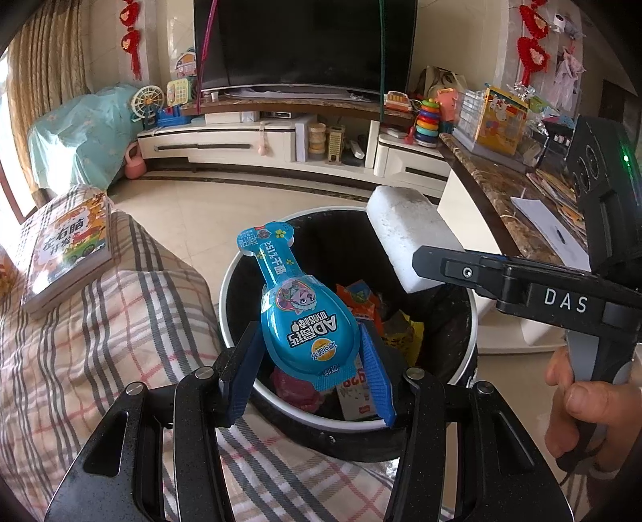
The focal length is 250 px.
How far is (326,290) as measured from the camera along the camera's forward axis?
0.405 feet

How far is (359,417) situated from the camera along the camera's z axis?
0.20m

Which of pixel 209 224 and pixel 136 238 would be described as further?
pixel 209 224

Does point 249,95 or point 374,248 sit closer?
point 374,248

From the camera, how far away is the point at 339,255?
10.58 inches

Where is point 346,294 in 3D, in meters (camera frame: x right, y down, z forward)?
(0.038, 0.031, 0.251)

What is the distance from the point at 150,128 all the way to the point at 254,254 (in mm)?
1801

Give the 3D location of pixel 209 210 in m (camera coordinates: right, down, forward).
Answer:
(-0.488, -0.262, 1.126)

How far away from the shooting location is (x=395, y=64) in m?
0.84

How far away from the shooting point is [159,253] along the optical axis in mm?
251

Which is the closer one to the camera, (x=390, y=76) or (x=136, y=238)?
(x=136, y=238)

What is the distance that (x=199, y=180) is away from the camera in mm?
1331

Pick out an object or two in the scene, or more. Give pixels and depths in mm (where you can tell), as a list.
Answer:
- blue bottle-shaped snack package (299,312): 113 mm
- round black trash bin (241,273): 195 mm
- plaid-covered sofa (80,341)
- TV cabinet (257,140): 1153 mm
- foam block (409,236): 148 mm
- marble counter (505,197): 425 mm

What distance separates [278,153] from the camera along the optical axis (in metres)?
1.19

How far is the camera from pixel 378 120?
982 mm

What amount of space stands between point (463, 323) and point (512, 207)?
433 mm

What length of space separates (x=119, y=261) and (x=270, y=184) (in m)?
1.15

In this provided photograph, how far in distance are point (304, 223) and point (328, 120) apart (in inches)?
47.73
